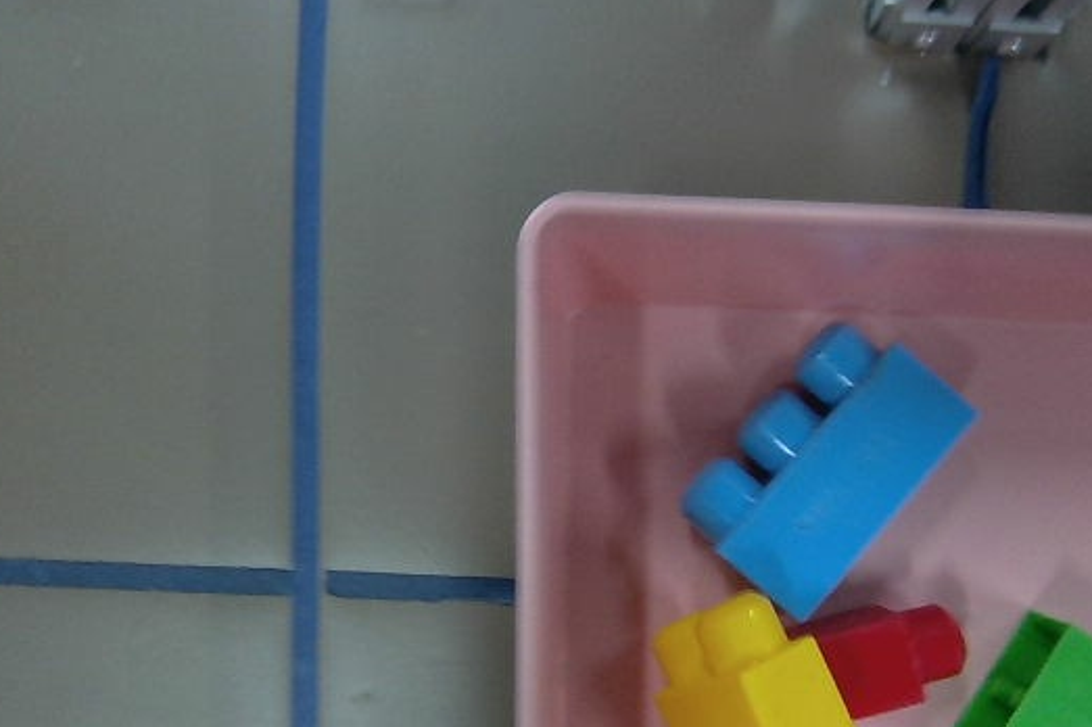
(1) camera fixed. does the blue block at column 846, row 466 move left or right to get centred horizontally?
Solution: left
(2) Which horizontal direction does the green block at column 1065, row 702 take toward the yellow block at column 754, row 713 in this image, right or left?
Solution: left
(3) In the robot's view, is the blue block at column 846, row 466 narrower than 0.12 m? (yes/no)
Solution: Yes
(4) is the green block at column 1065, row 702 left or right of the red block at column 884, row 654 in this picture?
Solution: right
